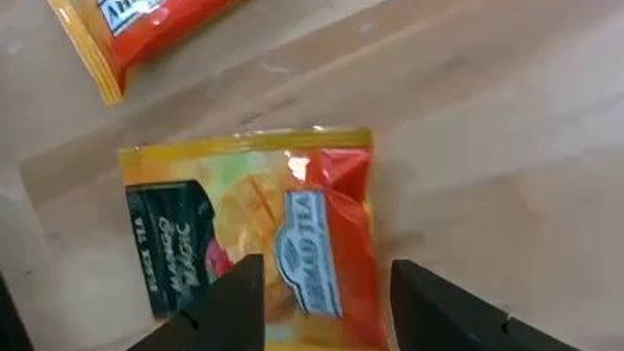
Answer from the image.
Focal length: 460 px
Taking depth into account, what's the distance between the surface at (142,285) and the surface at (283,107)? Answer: 8.1 cm
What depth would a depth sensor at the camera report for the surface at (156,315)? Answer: 15.3 cm
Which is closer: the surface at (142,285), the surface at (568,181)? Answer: the surface at (568,181)
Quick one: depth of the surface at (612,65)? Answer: 10.3 cm
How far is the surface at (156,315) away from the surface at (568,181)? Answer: 13.1 cm
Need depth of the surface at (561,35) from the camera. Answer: 10.5 cm
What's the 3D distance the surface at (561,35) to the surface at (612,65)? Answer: 1.2 cm
